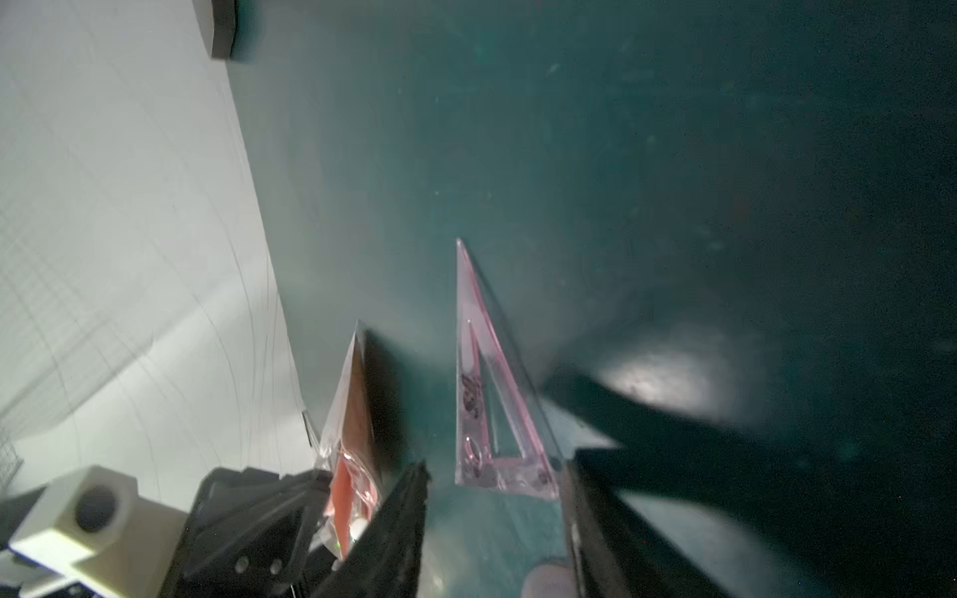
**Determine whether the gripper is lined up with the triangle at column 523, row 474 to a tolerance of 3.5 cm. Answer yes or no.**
yes

